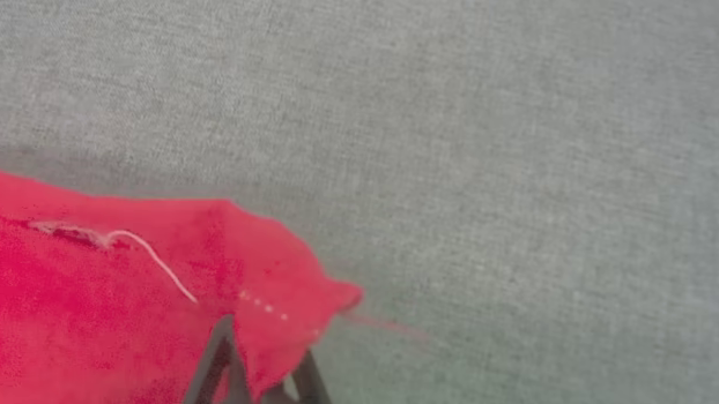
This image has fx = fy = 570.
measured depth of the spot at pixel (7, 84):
19.2 cm.
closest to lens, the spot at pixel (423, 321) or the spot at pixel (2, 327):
The spot at pixel (2, 327).
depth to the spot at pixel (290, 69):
21.2 cm.
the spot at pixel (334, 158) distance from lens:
20.1 cm.
